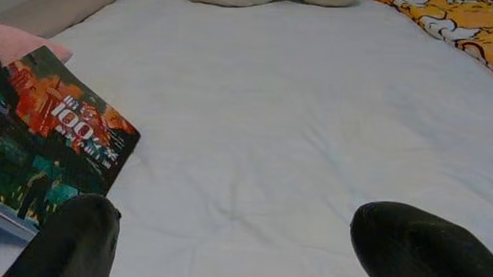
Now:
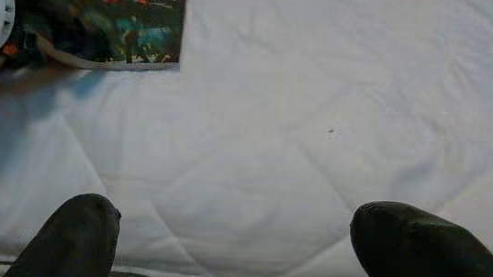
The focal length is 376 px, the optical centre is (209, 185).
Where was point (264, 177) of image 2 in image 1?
out of view
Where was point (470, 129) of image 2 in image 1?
out of view
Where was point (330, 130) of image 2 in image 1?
out of view
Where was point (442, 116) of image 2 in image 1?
out of view
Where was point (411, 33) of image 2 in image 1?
hidden
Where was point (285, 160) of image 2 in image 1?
out of view
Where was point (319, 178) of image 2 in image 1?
out of view
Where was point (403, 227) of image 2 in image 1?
on the gripper
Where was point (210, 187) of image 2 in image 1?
out of view
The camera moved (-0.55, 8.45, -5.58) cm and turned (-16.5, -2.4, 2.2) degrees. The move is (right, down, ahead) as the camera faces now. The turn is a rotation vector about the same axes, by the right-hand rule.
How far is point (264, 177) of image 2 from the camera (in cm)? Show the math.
Match in image 1: out of view, so can't triangulate
Depth by eye ≈ 29.3 cm
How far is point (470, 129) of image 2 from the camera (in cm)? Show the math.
Match in image 1: out of view, so can't triangulate
Depth by eye ≈ 30.3 cm
